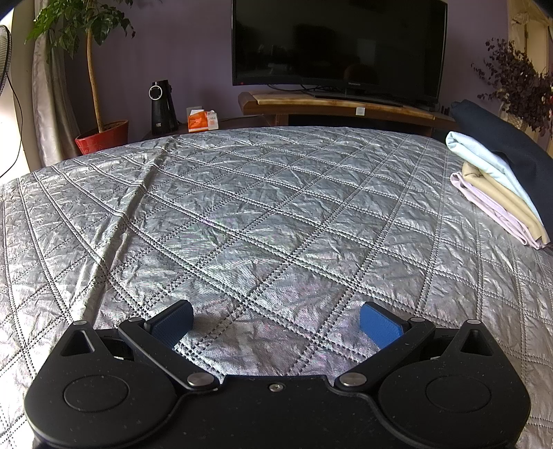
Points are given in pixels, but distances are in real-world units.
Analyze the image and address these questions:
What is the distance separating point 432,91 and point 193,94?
1.14 m

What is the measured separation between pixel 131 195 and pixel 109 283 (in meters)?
0.14

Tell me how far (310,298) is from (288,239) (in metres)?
0.06

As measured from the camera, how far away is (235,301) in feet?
0.44

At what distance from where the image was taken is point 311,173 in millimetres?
264

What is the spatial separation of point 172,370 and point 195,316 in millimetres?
74

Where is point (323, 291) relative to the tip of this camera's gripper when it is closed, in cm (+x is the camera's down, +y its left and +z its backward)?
(-0.1, -2.9, -1.2)

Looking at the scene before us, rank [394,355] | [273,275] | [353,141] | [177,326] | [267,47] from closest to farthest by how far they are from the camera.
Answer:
[394,355] < [177,326] < [273,275] < [353,141] < [267,47]

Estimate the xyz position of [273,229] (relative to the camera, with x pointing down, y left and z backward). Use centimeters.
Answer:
(-0.6, 0.3, -18.5)

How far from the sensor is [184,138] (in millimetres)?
386

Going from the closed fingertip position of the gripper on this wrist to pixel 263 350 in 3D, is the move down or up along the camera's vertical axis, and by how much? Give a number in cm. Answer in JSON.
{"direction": "down", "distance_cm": 2.6}

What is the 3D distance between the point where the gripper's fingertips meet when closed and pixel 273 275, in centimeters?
2.4

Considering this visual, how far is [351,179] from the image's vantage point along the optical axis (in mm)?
254

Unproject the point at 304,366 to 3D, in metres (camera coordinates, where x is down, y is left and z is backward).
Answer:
(0.070, -0.015, -0.105)

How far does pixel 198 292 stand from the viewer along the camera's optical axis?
13.9 cm

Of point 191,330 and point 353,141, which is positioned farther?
point 353,141

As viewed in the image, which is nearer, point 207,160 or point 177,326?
point 177,326

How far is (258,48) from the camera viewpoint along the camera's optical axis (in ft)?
1.92

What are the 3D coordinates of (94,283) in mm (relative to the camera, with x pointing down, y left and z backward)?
(37, 146, -131)

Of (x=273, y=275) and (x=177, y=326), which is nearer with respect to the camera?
(x=177, y=326)

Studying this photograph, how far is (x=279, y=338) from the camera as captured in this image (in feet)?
0.39

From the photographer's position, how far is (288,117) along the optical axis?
27.78 inches

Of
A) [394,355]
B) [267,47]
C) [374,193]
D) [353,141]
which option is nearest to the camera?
[394,355]

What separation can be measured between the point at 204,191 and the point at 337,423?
23.8 centimetres

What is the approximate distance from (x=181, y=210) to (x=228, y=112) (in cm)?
95.7

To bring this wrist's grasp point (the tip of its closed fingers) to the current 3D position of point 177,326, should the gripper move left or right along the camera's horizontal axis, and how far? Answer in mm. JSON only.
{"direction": "left", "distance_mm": 55}

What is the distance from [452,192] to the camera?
0.25 m
